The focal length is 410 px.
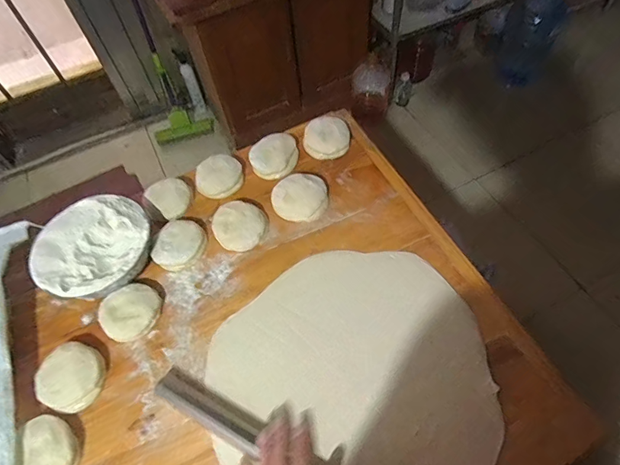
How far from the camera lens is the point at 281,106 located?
1.888 meters

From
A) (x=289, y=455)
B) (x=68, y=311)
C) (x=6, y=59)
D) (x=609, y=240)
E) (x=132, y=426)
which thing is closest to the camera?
(x=289, y=455)

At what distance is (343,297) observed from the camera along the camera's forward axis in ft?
2.223

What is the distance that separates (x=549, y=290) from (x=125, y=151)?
2.157 metres

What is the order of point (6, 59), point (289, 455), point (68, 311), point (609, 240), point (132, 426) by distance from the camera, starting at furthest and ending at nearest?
point (6, 59)
point (609, 240)
point (68, 311)
point (132, 426)
point (289, 455)

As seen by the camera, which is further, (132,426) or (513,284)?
(513,284)

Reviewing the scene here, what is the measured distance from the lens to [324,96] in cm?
196.0

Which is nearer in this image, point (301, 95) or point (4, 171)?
point (301, 95)

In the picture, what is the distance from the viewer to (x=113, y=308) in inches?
26.97

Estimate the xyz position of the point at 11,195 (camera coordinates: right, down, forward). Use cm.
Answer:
(-145.2, -17.9, 202.5)

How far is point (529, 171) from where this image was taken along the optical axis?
188.3cm

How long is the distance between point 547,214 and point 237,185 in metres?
1.558

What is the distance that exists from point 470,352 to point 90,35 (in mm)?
2138

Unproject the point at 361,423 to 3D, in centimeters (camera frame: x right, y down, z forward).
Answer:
(7.3, 27.1, 58.3)

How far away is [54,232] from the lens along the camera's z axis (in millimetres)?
739

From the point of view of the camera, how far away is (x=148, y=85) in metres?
2.147

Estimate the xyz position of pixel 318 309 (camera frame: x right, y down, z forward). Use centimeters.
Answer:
(1.4, 12.7, 68.0)

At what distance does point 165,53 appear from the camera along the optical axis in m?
2.016

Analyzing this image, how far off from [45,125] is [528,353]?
2.649 meters

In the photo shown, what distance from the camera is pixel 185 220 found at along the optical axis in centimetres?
78.3

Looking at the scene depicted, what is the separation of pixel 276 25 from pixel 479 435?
1.556 m

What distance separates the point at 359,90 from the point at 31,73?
5.579 feet

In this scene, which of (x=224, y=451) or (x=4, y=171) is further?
(x=4, y=171)
